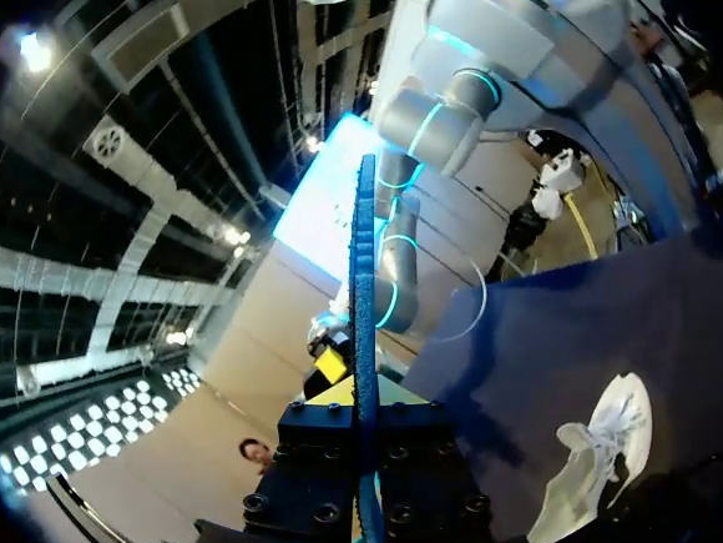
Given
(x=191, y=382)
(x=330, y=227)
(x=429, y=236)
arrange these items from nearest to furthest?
(x=330, y=227) < (x=429, y=236) < (x=191, y=382)

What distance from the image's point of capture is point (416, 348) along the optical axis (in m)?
2.314

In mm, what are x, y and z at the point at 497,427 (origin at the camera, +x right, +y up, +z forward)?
(282, -323, 423)

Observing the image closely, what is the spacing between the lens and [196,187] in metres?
4.016

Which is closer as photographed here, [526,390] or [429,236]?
[526,390]

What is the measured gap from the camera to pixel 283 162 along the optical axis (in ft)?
18.673

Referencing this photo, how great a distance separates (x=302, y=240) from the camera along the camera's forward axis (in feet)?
5.971

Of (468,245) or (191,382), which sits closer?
(468,245)

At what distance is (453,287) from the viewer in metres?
2.283

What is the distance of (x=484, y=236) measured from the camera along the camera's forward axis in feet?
7.603

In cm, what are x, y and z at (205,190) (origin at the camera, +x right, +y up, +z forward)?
(-300.0, 156.0, 424.7)

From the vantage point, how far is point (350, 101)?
5.394 meters

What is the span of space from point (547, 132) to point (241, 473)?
4.140 m

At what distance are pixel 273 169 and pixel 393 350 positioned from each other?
16.369ft

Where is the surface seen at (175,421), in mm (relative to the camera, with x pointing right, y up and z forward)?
(-1722, -1355, 1671)

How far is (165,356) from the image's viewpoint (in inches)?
197.16

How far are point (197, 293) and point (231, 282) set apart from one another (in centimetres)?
102.3

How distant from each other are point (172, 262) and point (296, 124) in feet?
13.023

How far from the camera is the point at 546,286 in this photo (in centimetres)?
55.7

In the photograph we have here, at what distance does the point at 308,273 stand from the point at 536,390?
2.081 metres

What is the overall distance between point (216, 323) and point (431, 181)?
5949 mm

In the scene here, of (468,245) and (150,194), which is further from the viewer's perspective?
(150,194)

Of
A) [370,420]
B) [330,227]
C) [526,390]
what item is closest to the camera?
[370,420]
